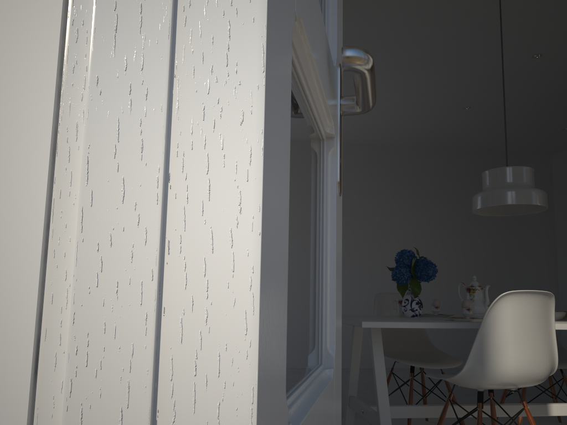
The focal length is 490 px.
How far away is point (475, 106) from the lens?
4.62 m

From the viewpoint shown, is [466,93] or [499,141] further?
[499,141]

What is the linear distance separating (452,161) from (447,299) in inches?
64.8

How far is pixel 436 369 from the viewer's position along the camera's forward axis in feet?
17.8

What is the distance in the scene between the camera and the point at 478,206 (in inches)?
104

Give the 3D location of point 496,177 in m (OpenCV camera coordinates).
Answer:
(1.14, -0.29, 2.62)

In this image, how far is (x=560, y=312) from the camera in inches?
101

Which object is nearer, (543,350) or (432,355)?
(543,350)

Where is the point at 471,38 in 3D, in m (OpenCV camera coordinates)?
(1.31, -1.35, 3.42)

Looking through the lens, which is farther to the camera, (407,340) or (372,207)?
(372,207)

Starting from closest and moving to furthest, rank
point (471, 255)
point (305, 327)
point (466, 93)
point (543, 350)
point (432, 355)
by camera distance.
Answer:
point (543, 350) → point (432, 355) → point (466, 93) → point (305, 327) → point (471, 255)

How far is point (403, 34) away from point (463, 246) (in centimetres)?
313

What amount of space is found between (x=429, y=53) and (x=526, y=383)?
2568 millimetres

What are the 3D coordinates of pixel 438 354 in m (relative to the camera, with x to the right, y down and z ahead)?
(0.94, 0.75, 2.99)

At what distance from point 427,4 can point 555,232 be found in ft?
13.3

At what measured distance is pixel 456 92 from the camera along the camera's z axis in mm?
4306

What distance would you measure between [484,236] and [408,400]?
3.71 m

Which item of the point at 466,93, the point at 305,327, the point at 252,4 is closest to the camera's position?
the point at 252,4

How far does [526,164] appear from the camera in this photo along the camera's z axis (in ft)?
19.9

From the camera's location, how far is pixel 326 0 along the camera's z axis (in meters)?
0.76

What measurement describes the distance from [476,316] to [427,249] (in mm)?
3255

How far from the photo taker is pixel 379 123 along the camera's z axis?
16.7 ft

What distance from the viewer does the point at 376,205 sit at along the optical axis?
18.7ft
